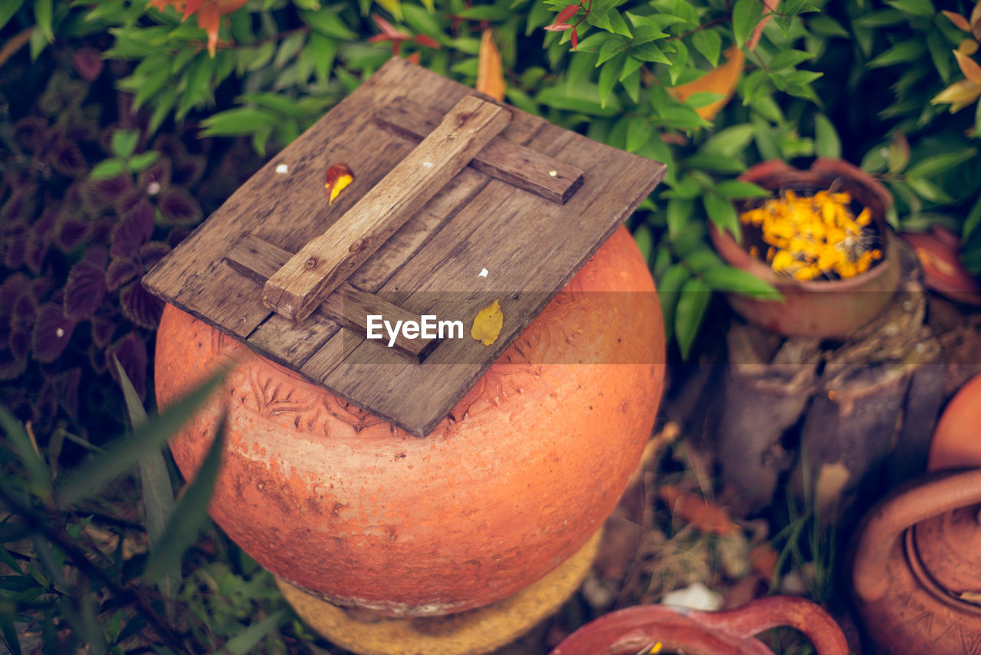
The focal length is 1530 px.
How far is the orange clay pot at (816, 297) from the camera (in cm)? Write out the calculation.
Edges: (713, 242), (899, 243)
Physical size ≈ 16.5 cm
Apparent size = √((899 - 713)² + (243 - 242)²) = 186 px
Distance = focal length × physical size / apparent size = 1530 × 16.5 / 186 = 135.7 cm
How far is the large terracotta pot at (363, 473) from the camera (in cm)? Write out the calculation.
Edges: (155, 400), (660, 400)
Physical size ≈ 37.8 cm
Apparent size = 660 - 155 = 505 px
Distance = focal length × physical size / apparent size = 1530 × 37.8 / 505 = 114.5 cm
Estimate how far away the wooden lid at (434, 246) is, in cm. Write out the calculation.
Edges: (144, 285), (662, 164)
Physical size ≈ 40.0 cm
Apparent size = √((662 - 144)² + (285 - 164)²) = 532 px
Distance = focal length × physical size / apparent size = 1530 × 40.0 / 532 = 115.0 cm
